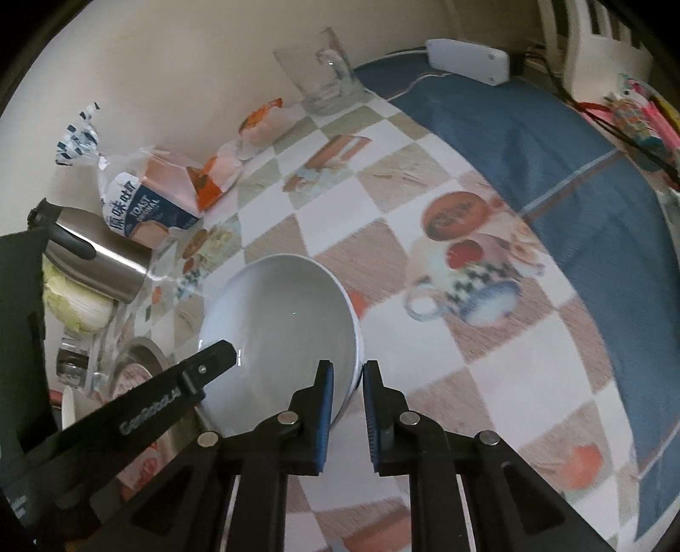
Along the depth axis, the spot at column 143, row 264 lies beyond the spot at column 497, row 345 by 23.7 cm.
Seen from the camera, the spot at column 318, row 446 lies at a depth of 6.5 cm.
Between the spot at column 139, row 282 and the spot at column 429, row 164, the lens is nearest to the spot at column 429, row 164.
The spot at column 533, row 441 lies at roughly 10.2 cm from the camera.
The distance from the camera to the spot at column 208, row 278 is 26.3 cm.
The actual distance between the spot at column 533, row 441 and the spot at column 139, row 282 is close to 55.5 cm.
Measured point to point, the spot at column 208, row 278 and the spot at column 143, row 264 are 24.1 cm apart.
